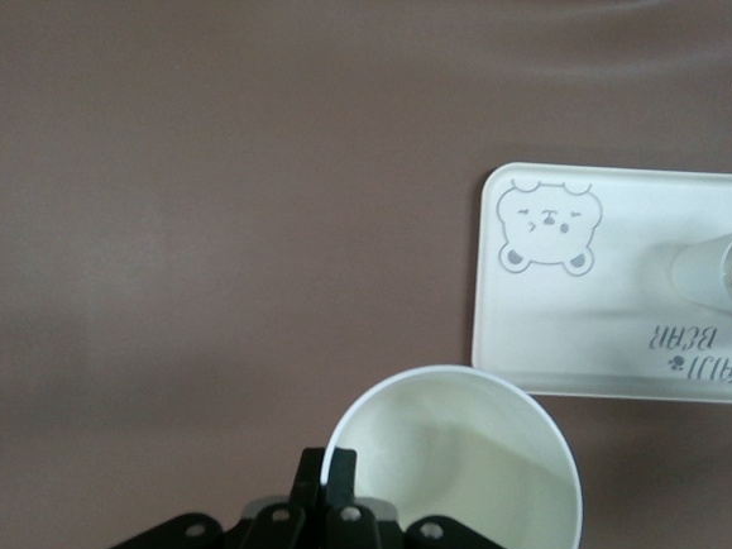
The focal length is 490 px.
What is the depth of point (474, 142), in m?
0.47
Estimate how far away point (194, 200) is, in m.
0.48
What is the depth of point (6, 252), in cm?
48.0
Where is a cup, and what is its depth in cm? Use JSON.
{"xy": [714, 272], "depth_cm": 40.4}
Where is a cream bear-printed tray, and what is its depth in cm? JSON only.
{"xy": [583, 315], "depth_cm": 48.1}
